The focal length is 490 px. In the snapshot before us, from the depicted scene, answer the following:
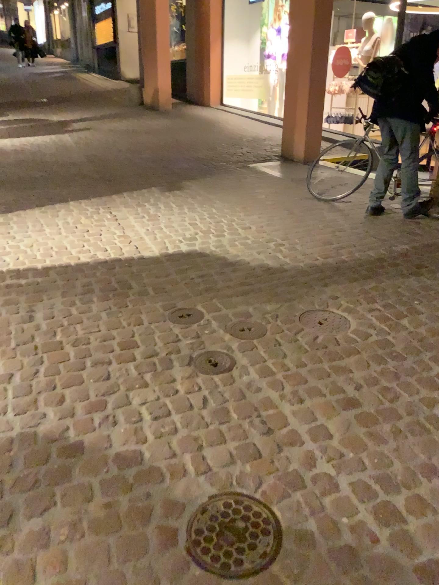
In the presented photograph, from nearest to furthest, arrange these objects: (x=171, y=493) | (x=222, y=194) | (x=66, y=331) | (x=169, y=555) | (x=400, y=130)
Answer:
(x=169, y=555), (x=171, y=493), (x=66, y=331), (x=400, y=130), (x=222, y=194)

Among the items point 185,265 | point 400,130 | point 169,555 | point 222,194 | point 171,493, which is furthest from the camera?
point 222,194

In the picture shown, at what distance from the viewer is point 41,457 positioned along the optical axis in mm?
1700

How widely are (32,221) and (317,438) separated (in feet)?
10.0

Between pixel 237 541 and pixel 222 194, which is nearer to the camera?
pixel 237 541

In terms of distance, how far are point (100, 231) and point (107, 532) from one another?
2705 mm

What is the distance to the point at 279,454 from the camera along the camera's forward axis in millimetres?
1751

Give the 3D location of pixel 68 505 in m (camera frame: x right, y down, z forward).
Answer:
(-0.47, 0.68, 1.52)

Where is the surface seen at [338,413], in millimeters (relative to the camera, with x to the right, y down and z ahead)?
(483, 514, 1959)

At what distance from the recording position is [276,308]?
9.05 ft

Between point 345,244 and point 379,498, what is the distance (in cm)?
237

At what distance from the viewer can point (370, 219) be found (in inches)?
167

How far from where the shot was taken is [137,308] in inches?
107

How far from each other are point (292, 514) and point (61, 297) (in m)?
1.82

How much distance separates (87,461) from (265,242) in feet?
7.74

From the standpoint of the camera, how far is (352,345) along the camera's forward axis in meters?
2.43

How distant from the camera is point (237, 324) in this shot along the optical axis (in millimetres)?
2588

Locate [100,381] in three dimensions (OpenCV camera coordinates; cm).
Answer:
(-51, 41, 210)

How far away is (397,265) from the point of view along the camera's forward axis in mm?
3340

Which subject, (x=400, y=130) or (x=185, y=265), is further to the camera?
(x=400, y=130)

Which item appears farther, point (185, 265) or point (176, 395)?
point (185, 265)

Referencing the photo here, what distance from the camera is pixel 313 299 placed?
287 cm

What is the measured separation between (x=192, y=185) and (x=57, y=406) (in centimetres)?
339
